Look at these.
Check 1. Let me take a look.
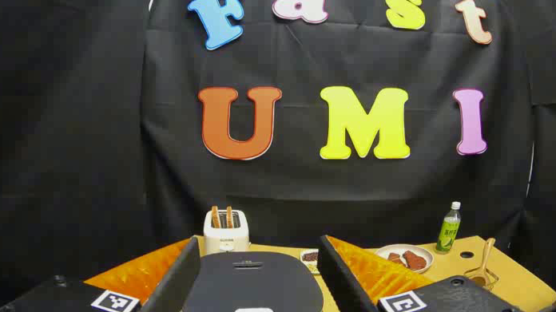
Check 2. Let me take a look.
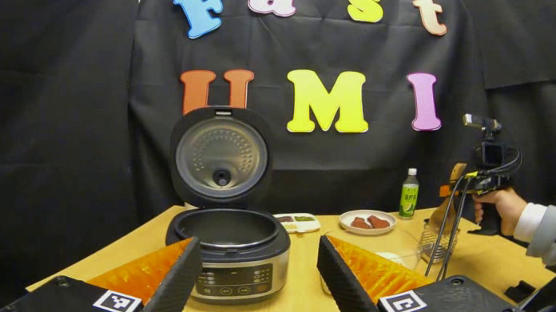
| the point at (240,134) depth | 0.50 m |
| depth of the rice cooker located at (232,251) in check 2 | 0.36 m |
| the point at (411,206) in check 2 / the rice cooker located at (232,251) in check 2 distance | 0.70 m |
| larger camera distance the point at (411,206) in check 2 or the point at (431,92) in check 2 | The point at (431,92) in check 2 |
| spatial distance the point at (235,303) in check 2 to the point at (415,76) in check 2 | 1.14 m |
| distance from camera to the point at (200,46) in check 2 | 0.97 m |
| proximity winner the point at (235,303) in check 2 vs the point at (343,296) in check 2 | The point at (343,296) in check 2 |
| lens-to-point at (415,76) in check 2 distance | 0.97 m |
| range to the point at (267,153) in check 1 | 0.90 m |
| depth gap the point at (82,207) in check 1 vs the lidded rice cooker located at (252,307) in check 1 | 0.37 m |
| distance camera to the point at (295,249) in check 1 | 0.82 m |
